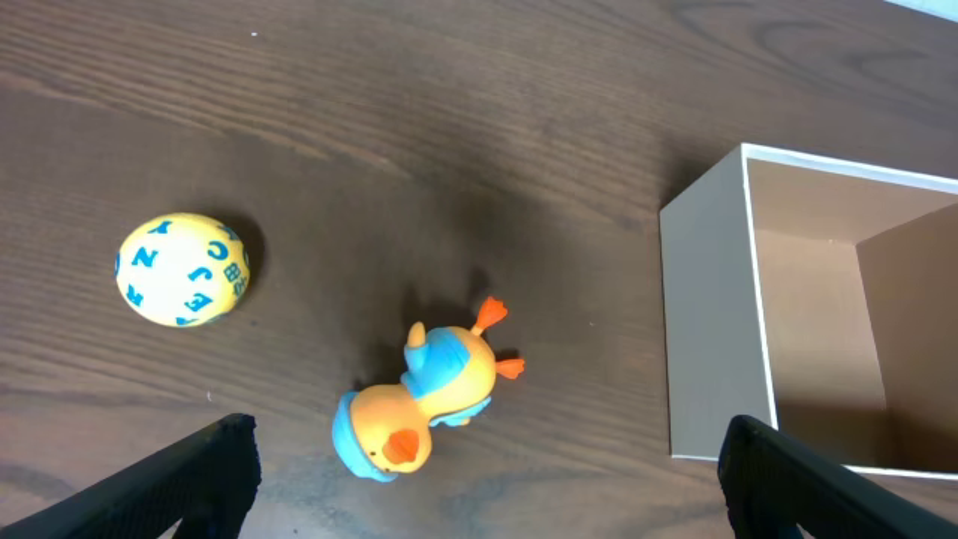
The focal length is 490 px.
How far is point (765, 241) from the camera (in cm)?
39.5
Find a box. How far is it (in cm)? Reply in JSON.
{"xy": [810, 238], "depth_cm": 40.3}
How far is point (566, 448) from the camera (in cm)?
31.9
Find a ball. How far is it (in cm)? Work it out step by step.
Location: (181, 271)
Endpoints: (175, 215), (189, 325)
Size in the image = sqrt((189 - 175)**2 + (325 - 215)**2) = 111 px
Actual size ~ 6.1 cm
Distance = focal length * actual size / size in the image = 490 * 6.1 / 111 = 26.9 cm
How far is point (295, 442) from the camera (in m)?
0.291
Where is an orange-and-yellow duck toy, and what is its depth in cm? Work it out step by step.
Location: (386, 413)
Endpoints: (345, 465), (507, 311)
Size in the image = sqrt((507 - 345)**2 + (465 - 311)**2) = 224 px
Actual size ~ 12.4 cm
Distance = focal length * actual size / size in the image = 490 * 12.4 / 224 = 27.1 cm
